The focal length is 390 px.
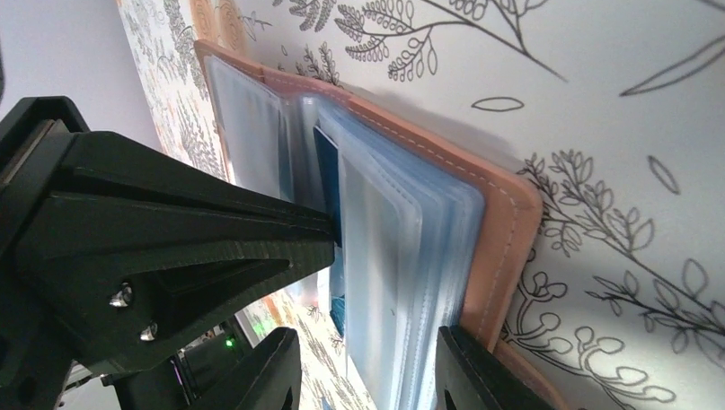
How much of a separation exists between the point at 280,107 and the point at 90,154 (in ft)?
0.18

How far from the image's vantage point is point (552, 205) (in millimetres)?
66

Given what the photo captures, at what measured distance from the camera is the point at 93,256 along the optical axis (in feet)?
0.30

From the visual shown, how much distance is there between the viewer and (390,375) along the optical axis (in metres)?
0.11

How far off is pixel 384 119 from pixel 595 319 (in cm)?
6.0

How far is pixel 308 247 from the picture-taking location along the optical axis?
0.12 meters

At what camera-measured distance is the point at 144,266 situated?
0.334 ft

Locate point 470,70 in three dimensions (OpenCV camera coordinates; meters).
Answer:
(0.020, -0.025, 0.071)

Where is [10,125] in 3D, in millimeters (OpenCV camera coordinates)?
(-109, -25, 119)

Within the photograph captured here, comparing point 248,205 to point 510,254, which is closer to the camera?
point 510,254

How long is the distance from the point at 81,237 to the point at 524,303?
104 millimetres

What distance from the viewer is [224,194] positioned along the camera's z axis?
118mm

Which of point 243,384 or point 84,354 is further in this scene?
point 84,354

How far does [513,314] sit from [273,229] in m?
0.07

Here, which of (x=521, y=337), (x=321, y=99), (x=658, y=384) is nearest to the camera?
(x=658, y=384)

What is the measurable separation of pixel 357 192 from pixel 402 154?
1.8cm

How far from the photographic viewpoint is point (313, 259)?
0.13 m

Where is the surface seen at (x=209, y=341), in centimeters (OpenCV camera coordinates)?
(-18.4, 16.4, 46.2)

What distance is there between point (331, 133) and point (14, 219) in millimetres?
79

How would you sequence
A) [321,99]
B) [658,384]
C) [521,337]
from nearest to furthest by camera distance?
[658,384], [521,337], [321,99]

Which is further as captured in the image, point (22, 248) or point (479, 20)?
point (22, 248)

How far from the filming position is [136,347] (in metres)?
0.12

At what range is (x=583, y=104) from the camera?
56 mm
